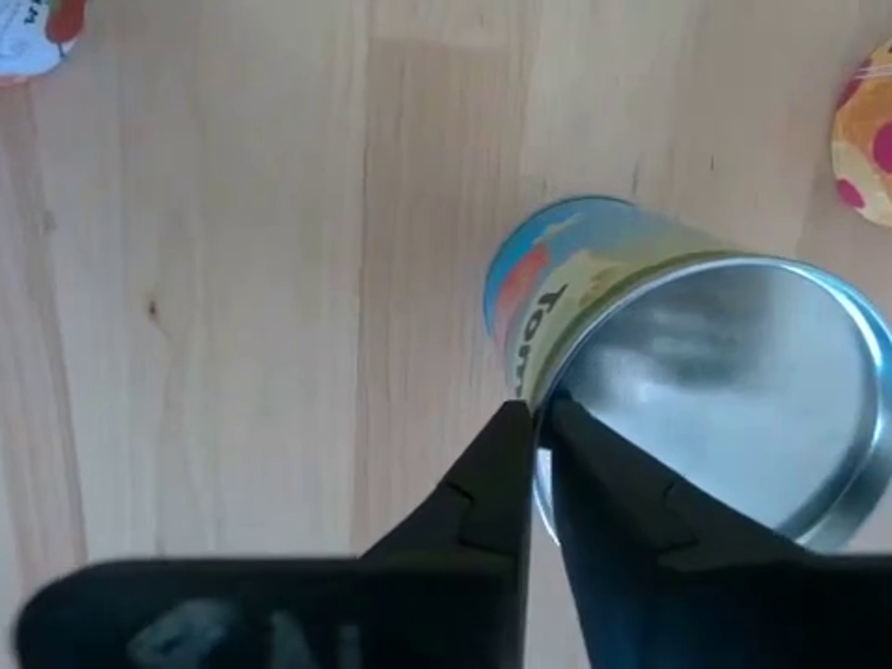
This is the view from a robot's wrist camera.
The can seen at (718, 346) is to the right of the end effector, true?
yep
